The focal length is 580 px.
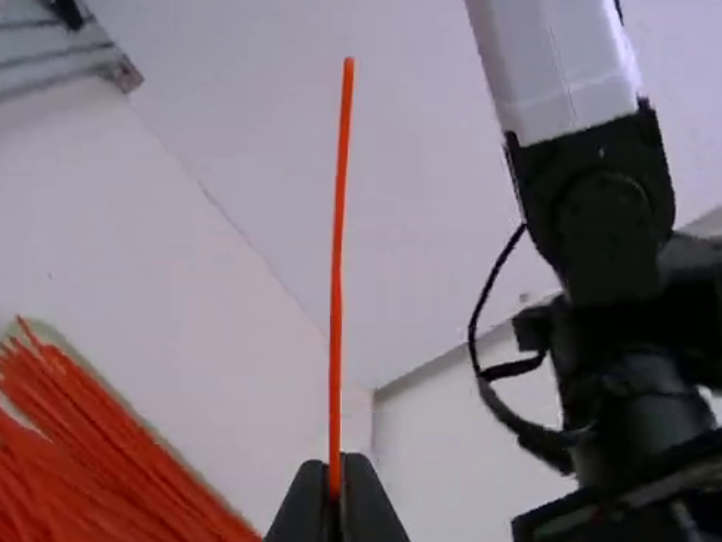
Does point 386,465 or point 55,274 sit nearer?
point 55,274

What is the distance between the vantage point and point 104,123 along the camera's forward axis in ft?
2.362

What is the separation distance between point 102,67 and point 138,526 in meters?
0.582

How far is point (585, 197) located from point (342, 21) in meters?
0.603

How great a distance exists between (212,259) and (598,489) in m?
0.637

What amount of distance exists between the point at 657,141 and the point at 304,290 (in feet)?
2.391

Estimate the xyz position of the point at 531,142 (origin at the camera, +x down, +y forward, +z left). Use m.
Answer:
(-0.052, 0.239, -0.069)

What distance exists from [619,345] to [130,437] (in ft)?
1.329

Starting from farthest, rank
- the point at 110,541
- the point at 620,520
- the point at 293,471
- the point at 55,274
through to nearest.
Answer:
1. the point at 293,471
2. the point at 55,274
3. the point at 110,541
4. the point at 620,520

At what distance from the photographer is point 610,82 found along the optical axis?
0.748ft

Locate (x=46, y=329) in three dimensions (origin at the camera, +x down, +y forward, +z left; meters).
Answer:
(0.049, 0.473, 0.265)

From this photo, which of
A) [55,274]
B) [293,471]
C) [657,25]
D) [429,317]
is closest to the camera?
[55,274]

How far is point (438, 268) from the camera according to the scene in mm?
904

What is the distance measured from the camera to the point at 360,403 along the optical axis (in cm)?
94.5

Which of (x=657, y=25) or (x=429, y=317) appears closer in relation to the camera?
(x=657, y=25)

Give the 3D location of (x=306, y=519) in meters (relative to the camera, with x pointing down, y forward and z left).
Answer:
(0.030, 0.070, 0.007)

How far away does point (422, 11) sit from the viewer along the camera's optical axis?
2.438 ft

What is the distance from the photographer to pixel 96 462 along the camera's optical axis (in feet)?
1.465

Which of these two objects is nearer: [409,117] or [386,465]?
[409,117]

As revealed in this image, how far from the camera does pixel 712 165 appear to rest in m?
0.819

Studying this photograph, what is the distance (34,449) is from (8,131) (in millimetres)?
333

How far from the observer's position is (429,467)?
2.676 feet

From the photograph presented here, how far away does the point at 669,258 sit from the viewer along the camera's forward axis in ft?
0.862
